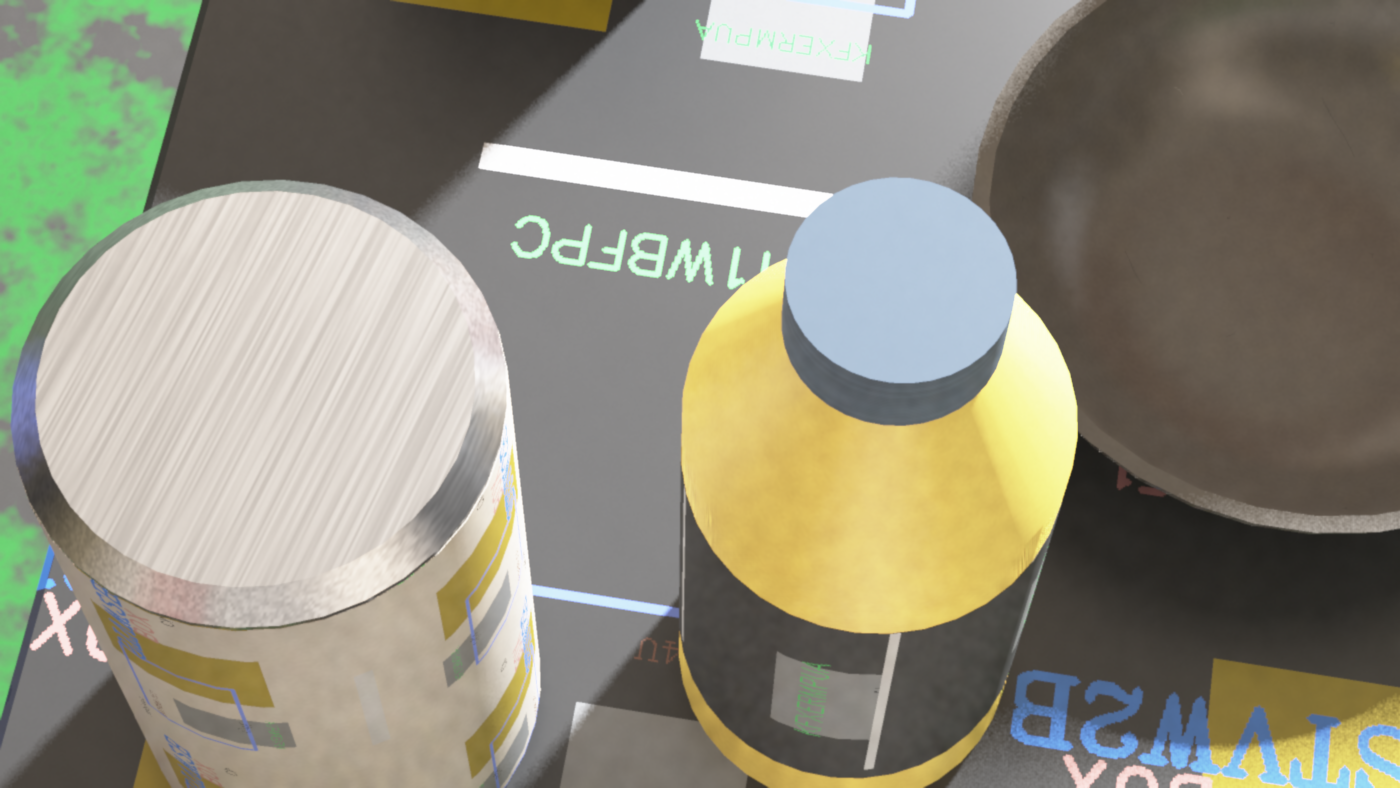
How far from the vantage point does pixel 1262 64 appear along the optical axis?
21.35 inches

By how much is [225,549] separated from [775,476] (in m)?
0.075

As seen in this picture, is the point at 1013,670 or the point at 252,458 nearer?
the point at 252,458

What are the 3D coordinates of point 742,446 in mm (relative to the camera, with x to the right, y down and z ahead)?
(6, 7, 404)

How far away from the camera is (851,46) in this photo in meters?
0.555

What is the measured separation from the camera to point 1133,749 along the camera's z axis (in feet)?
1.628

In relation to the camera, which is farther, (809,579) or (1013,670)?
(1013,670)

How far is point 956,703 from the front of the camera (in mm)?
458

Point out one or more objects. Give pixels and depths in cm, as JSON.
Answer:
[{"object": "bottle", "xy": [867, 493], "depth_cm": 39.5}]

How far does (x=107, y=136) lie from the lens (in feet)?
4.760

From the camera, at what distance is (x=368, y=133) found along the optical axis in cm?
54.6

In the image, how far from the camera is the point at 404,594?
1.265ft

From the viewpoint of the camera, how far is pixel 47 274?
141.8 cm

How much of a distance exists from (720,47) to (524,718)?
144 mm

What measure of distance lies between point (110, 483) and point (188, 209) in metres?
0.041

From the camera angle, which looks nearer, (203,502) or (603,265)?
(203,502)

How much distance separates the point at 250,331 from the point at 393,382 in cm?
2.1

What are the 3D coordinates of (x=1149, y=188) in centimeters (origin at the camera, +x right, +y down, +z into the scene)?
(8.2, -3.8, 53.8)
